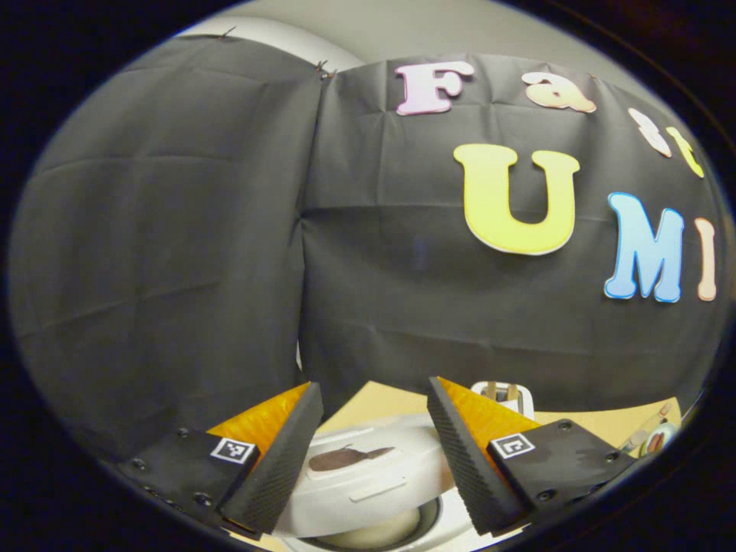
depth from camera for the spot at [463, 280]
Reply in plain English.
Depth: 24.8 inches.
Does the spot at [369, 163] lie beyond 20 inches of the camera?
yes
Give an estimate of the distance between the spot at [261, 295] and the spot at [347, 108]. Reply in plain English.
Looks like 32.6 inches.
